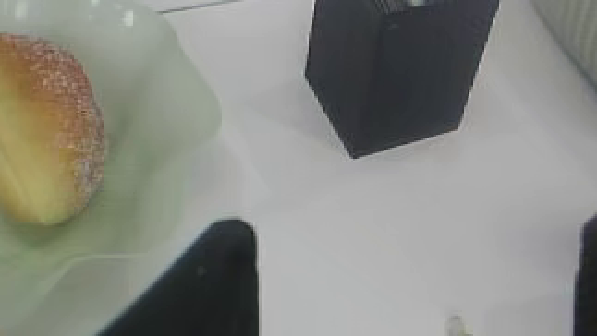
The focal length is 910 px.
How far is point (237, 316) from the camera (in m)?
0.11
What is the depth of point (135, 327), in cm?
8.9
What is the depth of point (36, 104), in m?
0.42
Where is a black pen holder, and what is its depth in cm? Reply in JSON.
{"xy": [396, 37], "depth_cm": 44.8}
